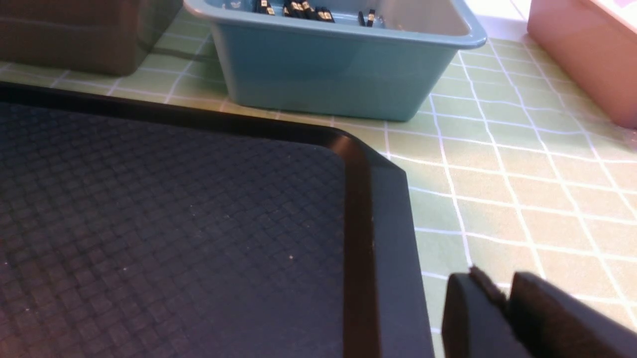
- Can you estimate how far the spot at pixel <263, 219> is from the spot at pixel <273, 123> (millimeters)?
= 100
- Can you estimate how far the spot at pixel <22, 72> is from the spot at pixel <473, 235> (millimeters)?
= 406
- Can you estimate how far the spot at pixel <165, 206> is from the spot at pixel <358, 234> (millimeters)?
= 128
